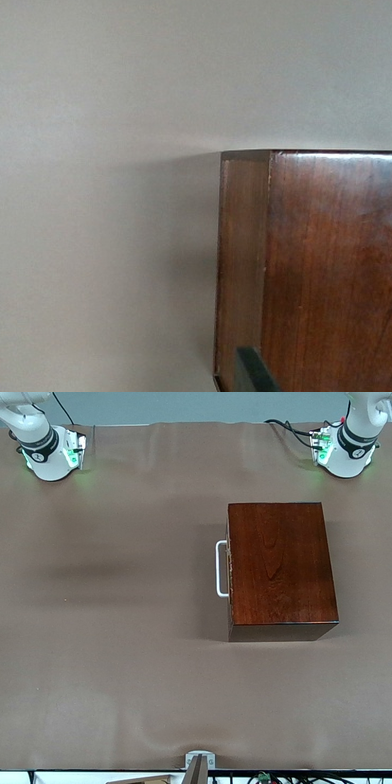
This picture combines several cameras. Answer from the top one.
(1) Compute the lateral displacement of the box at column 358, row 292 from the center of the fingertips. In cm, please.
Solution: 22.4 cm to the right, more or less.
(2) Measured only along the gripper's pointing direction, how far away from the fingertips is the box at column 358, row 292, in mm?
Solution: 232 mm ahead.
